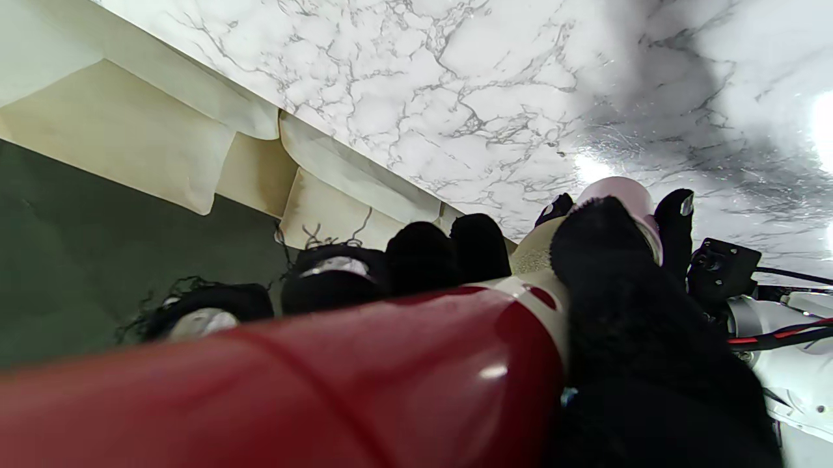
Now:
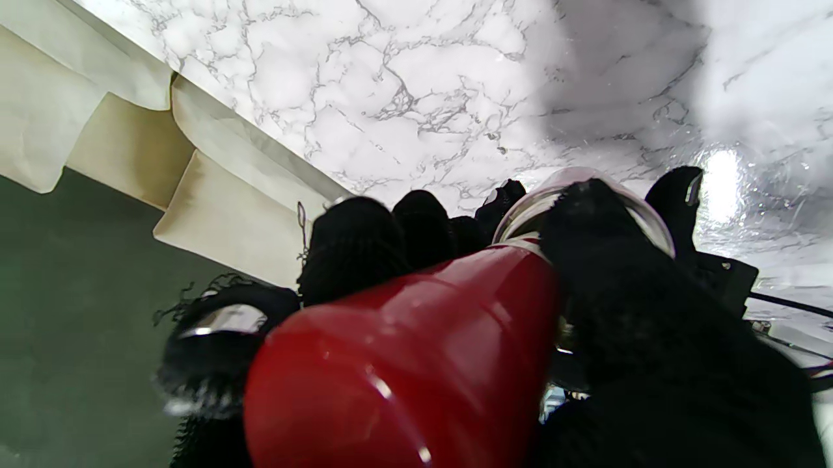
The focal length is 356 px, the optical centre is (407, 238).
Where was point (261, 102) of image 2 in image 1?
[355, 130]
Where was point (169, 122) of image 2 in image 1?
[279, 148]
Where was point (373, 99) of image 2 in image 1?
[448, 124]
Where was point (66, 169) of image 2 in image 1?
[216, 195]
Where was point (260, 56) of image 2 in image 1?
[359, 101]
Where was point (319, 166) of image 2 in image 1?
[399, 172]
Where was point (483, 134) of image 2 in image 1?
[543, 143]
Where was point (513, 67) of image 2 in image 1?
[567, 97]
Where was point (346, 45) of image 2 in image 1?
[428, 90]
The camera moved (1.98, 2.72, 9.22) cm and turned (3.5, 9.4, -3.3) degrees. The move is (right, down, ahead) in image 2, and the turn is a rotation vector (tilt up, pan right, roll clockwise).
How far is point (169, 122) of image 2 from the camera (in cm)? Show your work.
Match in image 1: (279, 148)
Lens distortion: small
With the camera's turn undone = (279, 148) rotated by (-3.5, -9.4, 3.3) degrees = (216, 156)
Disparity in x = 216 − 169 = 47 px
Pixels from centre = 216 − 407 = -191 px
Depth = (focal length × move right − pixels from centre × move ahead) / disparity = (356 × 1.98 − (-191) × 9.22) / 47 = (704.88 − (-1761.02)) / 47 = 2465.9 / 47 = 52.5 cm
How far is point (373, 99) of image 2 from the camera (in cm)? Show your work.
Match in image 1: (448, 124)
Lens distortion: small
With the camera's turn undone = (448, 124) rotated by (-3.5, -9.4, 3.3) degrees = (395, 149)
Disparity in y = 149 − 99 = 50 px
Pixels from centre = 149 − 238 = -89 px
Depth = (focal length × move down − pixels from centre × move ahead) / disparity = (356 × 2.72 − (-89) × 9.22) / 50 = (968.32 − (-820.58)) / 50 = 1788.9 / 50 = 35.8 cm
